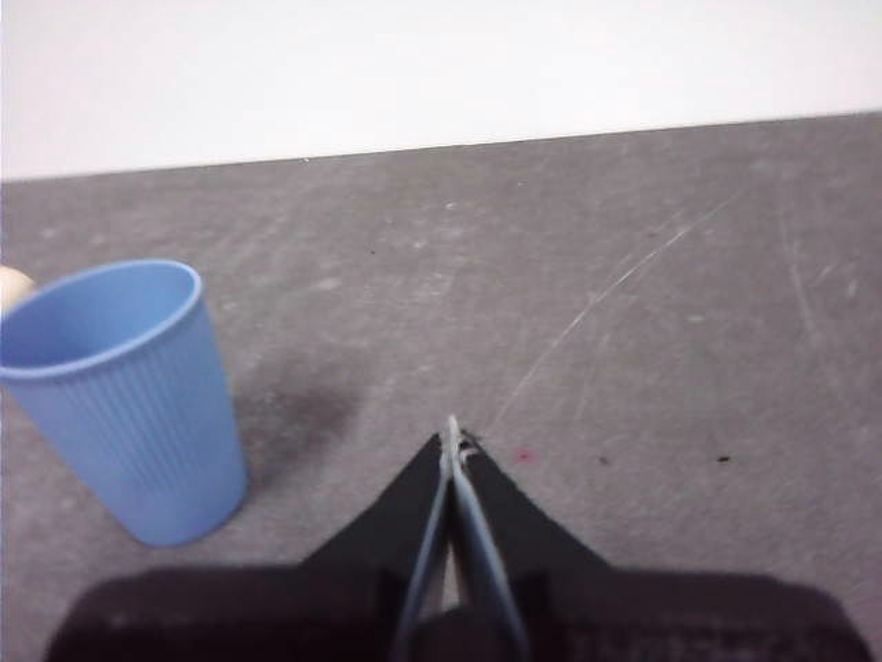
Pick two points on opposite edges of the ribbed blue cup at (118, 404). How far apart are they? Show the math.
Real span ≈ 12.3 cm
Opposite edges: (86, 272), (153, 543)
Span in pixels = √((153 - 86)² + (543 - 272)²) = 279 px
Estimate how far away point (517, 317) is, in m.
0.401
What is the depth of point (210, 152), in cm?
77.0
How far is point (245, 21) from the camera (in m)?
0.679
